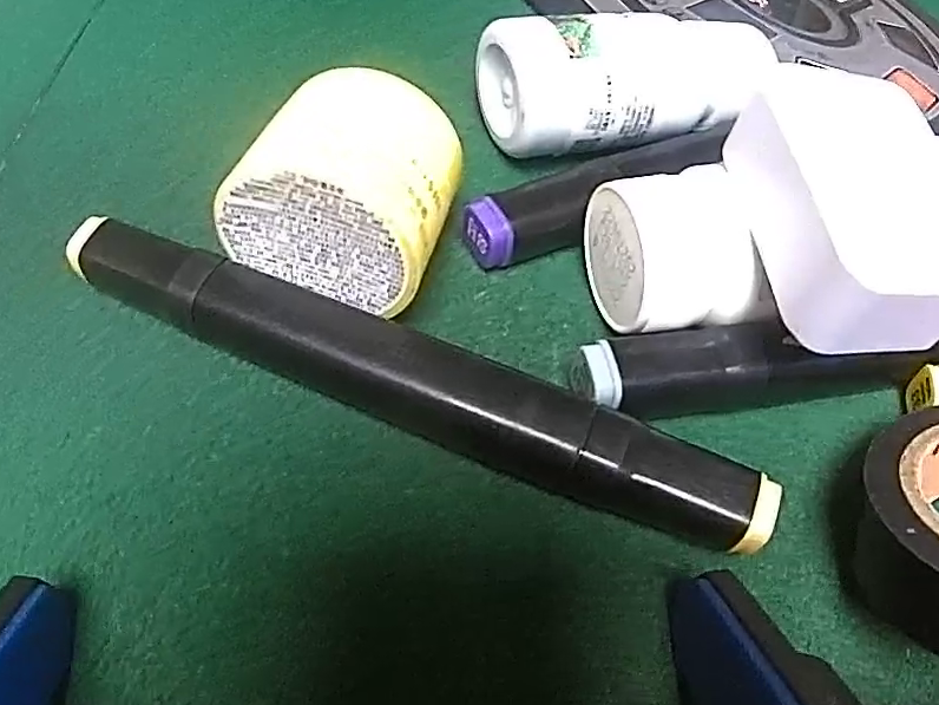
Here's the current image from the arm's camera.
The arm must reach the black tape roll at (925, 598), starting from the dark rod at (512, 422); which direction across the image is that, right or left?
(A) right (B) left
(A) right
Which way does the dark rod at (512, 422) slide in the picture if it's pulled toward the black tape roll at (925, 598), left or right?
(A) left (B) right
(B) right
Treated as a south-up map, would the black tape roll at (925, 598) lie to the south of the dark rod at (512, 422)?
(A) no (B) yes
(A) no
